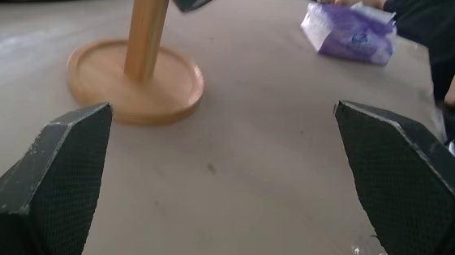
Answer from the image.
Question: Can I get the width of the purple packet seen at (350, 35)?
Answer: ~0.078 meters

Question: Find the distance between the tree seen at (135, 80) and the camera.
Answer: ~0.280 meters

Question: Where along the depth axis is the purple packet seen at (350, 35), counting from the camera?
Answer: ~0.455 meters

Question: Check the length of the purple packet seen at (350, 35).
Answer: ~0.141 meters

